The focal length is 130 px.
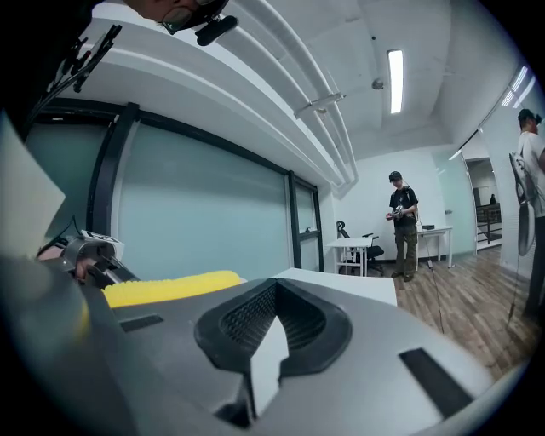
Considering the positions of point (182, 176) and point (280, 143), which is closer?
point (182, 176)

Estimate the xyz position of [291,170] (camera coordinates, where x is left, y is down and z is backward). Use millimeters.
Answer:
(-207, -545, -1459)

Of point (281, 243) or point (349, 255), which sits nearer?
point (281, 243)

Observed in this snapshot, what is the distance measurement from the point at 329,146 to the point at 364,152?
205.4 centimetres

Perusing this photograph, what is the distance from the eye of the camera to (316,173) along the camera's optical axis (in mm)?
1572

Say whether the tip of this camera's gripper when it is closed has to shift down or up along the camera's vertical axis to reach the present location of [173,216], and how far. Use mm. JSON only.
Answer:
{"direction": "up", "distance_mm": 55}

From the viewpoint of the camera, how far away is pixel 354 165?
1783mm

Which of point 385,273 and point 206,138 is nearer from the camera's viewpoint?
point 206,138

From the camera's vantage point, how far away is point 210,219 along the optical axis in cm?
77.7

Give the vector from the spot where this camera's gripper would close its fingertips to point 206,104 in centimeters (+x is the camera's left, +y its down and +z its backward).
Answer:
(33.1, -61.8, -37.1)

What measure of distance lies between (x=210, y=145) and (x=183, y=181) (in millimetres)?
346

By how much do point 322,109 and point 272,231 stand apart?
1.088 m

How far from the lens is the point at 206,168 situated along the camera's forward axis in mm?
774

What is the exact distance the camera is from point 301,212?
1.754 metres

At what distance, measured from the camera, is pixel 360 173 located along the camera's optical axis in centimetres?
254.6

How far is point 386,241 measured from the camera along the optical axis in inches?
84.93

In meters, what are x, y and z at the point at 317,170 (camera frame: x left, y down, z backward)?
(-0.552, -0.594, -1.553)

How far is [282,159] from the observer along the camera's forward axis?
1.185 m

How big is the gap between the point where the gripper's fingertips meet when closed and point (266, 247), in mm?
1072

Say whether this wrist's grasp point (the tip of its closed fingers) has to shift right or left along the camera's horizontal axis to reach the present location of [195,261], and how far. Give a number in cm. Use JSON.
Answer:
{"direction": "left", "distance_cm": 45.6}

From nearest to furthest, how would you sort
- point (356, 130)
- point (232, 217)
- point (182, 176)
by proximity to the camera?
1. point (182, 176)
2. point (232, 217)
3. point (356, 130)

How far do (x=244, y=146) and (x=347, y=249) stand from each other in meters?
2.276

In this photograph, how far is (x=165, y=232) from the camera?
56.1 cm

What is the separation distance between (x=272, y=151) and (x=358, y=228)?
2579mm

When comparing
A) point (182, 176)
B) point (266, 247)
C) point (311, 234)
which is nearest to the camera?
point (182, 176)

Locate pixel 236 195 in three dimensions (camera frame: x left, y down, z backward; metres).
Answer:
(0.288, -0.165, -0.953)

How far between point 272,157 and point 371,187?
2.501 m
